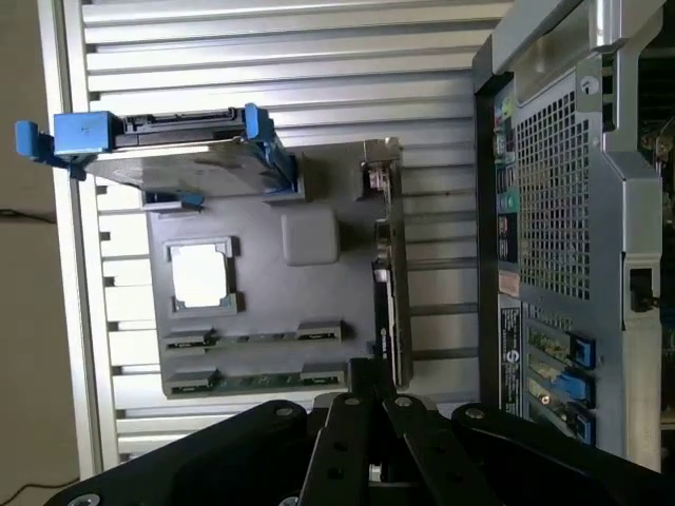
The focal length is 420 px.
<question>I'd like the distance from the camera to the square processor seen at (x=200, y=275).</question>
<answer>Approx. 33.9 centimetres</answer>
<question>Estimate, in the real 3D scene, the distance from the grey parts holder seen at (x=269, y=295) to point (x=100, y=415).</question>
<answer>Approx. 19.1 centimetres</answer>
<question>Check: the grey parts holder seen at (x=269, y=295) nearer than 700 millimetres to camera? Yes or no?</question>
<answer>Yes</answer>
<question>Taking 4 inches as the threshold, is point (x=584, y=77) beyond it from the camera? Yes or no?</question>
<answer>Yes</answer>
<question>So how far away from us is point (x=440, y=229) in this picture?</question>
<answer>Approx. 36.0 centimetres</answer>
